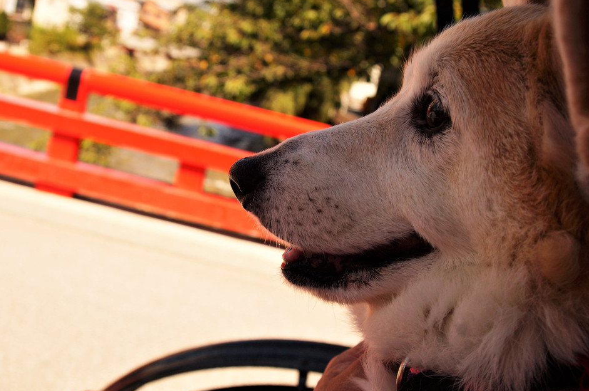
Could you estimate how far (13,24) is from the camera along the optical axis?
3921cm

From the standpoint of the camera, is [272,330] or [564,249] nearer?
[564,249]

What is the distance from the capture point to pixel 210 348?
78.0 inches

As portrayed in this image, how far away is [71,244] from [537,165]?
3948 millimetres

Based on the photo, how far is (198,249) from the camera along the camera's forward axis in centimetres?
454

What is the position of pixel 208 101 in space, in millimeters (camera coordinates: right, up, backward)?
(-744, 817, -4660)

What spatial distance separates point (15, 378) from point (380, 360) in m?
2.28

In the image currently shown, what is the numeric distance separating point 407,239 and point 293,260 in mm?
386

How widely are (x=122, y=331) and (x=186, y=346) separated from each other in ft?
1.40

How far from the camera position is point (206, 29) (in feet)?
30.1

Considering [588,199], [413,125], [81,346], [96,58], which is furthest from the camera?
[96,58]

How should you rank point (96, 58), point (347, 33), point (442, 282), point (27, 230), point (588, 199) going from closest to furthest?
point (588, 199)
point (442, 282)
point (27, 230)
point (347, 33)
point (96, 58)

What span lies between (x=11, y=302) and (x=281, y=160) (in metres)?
2.70

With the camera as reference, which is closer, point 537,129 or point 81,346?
point 537,129

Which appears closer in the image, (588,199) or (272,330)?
(588,199)

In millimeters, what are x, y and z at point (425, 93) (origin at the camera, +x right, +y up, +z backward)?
(391, 304, -1605)

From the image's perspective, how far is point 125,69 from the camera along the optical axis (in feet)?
29.8

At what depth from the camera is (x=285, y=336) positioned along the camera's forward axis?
3675 millimetres

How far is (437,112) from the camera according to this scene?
1532 mm

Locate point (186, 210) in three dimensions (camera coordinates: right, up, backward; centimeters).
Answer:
(-97, -13, -479)

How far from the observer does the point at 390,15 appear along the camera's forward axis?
717 centimetres

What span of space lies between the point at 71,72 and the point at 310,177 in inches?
154

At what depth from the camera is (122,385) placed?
1963mm
